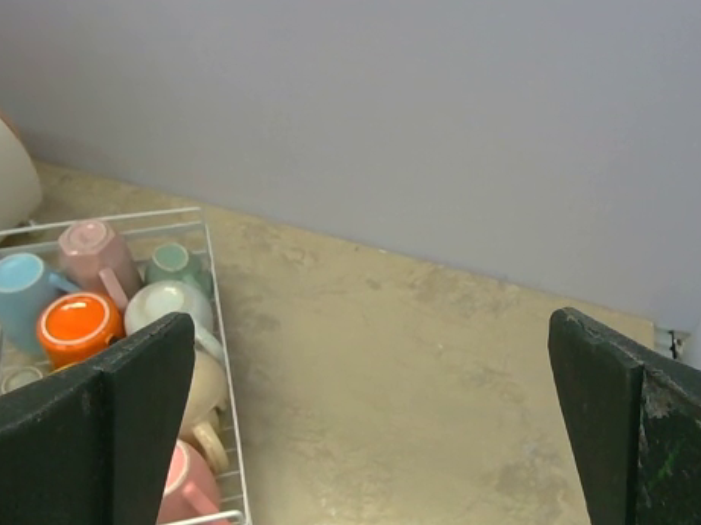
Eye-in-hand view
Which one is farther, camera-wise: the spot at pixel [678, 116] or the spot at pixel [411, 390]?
spot at pixel [411, 390]

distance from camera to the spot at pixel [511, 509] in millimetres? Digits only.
663

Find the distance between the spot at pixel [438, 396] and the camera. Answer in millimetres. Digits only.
754

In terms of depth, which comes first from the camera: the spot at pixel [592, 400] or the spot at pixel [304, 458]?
spot at pixel [592, 400]

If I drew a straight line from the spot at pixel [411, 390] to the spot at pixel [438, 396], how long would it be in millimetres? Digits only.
35

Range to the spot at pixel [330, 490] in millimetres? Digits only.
671

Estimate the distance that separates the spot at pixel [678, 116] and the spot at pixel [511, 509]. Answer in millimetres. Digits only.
474

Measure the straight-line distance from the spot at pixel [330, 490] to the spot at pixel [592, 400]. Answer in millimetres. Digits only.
602

